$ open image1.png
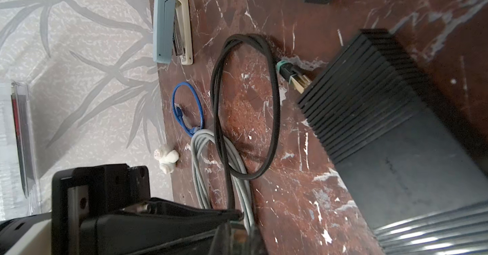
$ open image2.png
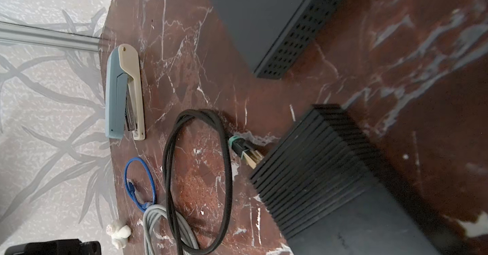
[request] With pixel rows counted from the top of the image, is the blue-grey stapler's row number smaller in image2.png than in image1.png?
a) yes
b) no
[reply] b
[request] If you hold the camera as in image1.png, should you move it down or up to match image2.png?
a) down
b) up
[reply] b
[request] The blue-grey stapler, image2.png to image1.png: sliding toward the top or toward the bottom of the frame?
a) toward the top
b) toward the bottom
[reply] a
